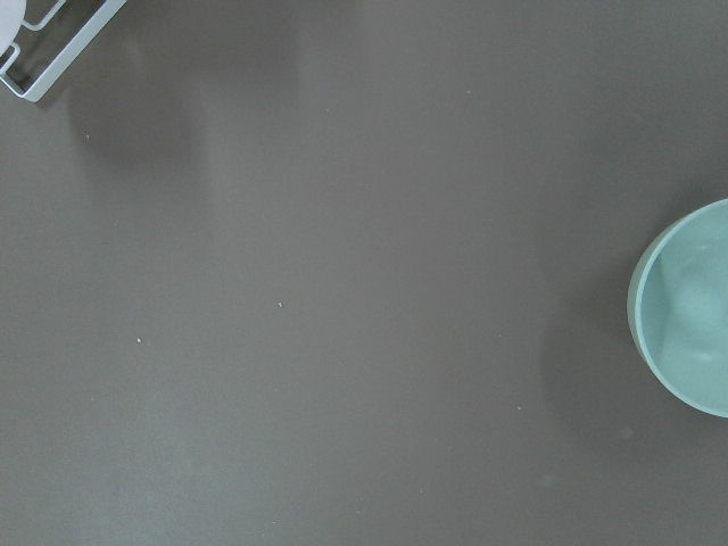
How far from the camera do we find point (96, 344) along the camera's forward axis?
0.392 m

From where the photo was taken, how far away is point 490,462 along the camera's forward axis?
15.05 inches

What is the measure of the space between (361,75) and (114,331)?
25.8 cm

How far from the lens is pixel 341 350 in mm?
383

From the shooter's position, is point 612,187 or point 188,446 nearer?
point 612,187

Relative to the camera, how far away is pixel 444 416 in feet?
1.253

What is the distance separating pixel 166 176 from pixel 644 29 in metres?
0.348

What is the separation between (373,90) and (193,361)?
0.234 m

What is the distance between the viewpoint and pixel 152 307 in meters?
0.388

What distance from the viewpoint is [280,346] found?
0.385 meters

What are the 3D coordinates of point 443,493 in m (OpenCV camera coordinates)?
(0.057, 0.158, 0.385)

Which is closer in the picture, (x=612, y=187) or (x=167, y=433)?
(x=612, y=187)

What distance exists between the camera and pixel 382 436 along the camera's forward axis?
0.385m

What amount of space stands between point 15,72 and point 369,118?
0.846ft

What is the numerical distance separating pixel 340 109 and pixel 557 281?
19.5 centimetres

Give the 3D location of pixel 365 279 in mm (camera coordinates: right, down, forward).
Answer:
(1, 2, 379)

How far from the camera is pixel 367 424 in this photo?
15.16 inches

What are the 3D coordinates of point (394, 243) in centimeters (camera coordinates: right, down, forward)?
(2.1, -2.3, 37.6)

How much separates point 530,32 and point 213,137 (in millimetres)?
233

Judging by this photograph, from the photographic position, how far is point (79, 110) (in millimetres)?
381
